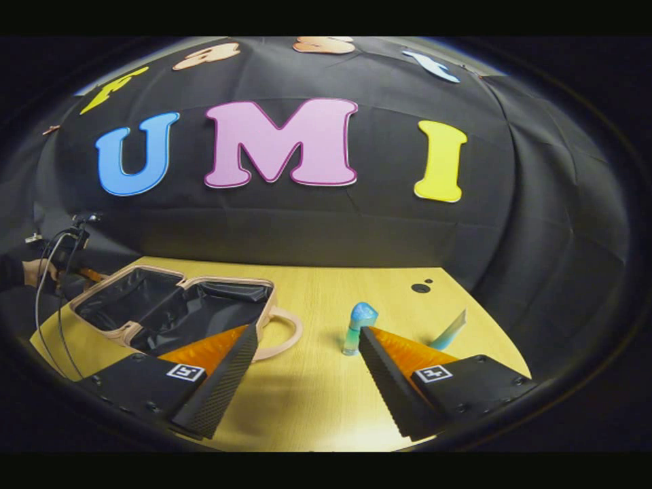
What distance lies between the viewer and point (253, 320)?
40.3 centimetres

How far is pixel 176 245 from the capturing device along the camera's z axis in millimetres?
558

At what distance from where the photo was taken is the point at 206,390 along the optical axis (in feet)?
0.191

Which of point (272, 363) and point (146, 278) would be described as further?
point (146, 278)

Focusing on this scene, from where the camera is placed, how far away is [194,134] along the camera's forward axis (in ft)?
1.345

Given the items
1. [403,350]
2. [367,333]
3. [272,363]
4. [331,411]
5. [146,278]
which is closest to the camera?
[403,350]

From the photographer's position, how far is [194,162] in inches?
17.45

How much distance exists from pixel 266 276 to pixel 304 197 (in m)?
0.279

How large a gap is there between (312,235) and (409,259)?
31.8cm

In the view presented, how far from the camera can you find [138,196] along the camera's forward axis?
44.2cm

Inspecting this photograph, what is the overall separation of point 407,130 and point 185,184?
61.1 cm

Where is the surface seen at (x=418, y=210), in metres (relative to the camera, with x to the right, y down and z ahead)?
(0.261, -0.110, 0.569)

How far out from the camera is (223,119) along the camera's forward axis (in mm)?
406

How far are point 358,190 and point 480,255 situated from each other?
1.812 feet

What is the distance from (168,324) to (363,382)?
396mm

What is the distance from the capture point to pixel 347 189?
526 millimetres

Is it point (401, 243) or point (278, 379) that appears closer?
point (278, 379)

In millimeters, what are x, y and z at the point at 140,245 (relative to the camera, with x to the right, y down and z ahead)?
(-618, -1, 532)

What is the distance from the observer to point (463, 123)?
47.1 cm

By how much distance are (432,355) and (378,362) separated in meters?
0.031

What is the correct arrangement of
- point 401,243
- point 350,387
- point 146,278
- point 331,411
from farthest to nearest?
point 401,243, point 146,278, point 350,387, point 331,411

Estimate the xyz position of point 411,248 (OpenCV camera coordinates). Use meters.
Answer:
(0.265, 0.014, 0.633)

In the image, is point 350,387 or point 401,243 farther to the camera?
point 401,243
